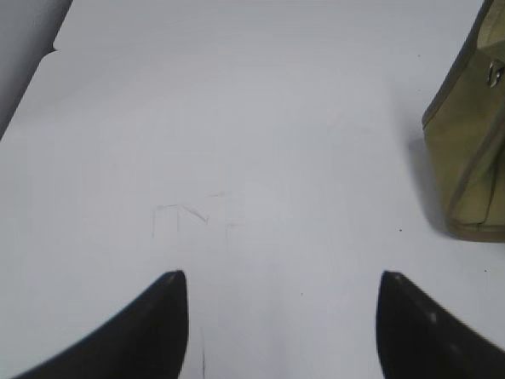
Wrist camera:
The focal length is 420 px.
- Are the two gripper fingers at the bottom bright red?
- No, they're black.
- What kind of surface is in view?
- It is a plain white, flat surface with a few faint marks on it.
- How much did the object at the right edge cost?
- I can't tell its price from a photo.
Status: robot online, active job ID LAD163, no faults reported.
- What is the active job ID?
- The active job ID is LAD163.
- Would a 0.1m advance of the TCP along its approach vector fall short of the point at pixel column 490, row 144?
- Yes.
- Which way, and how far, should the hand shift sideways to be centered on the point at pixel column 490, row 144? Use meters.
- Right 0.173m.
